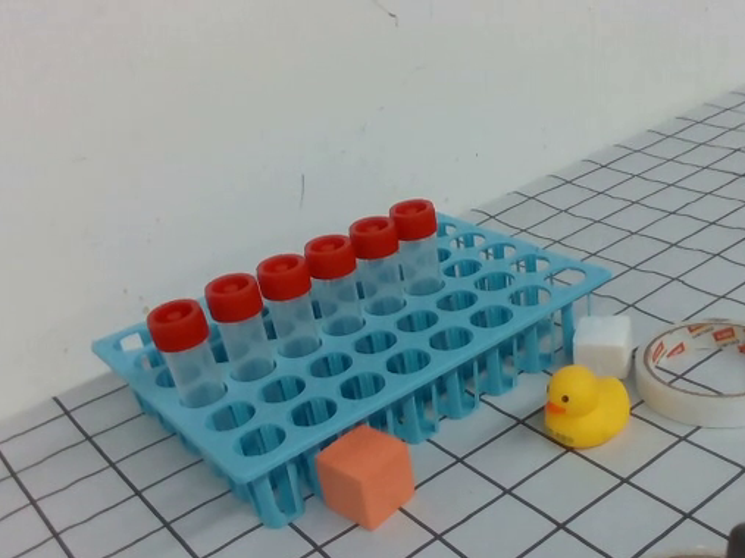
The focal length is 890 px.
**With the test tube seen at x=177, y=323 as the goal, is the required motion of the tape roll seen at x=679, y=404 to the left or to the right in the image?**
left

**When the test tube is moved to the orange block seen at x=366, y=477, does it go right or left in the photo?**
right

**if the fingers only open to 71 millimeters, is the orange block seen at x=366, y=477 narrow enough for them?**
yes

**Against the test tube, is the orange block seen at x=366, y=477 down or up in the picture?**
down

